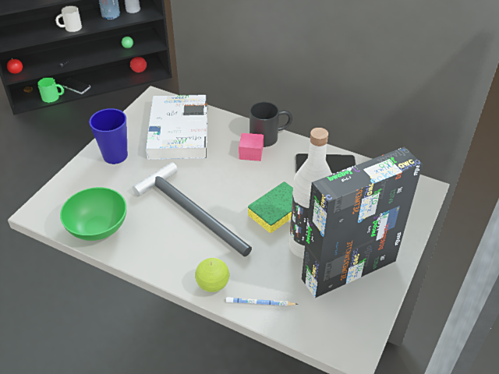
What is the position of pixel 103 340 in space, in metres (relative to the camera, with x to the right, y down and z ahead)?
(-0.517, 0.545, 2.159)

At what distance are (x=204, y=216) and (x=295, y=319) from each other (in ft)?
0.974

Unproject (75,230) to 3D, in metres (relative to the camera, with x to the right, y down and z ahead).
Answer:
(-0.364, 0.090, 1.275)

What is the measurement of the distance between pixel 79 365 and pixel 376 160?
4.821 feet

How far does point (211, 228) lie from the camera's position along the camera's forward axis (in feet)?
4.181

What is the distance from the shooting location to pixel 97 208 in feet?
4.337

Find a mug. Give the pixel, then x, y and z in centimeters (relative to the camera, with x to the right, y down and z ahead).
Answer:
(267,125), at (4.1, -14.5, 143.2)

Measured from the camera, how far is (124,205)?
1.287m

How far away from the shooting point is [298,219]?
1170mm

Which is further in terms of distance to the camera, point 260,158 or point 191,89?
point 191,89

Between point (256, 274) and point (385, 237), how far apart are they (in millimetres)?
262

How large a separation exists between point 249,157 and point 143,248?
0.347m

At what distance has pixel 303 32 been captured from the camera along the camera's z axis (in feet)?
4.897

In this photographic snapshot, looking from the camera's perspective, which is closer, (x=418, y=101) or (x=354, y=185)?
(x=354, y=185)

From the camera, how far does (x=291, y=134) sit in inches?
59.63

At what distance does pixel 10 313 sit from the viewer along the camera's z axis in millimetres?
2237

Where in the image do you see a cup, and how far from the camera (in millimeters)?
[111,139], 1370 millimeters

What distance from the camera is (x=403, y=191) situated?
1.071m

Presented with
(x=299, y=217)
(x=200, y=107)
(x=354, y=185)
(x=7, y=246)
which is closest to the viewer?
(x=354, y=185)
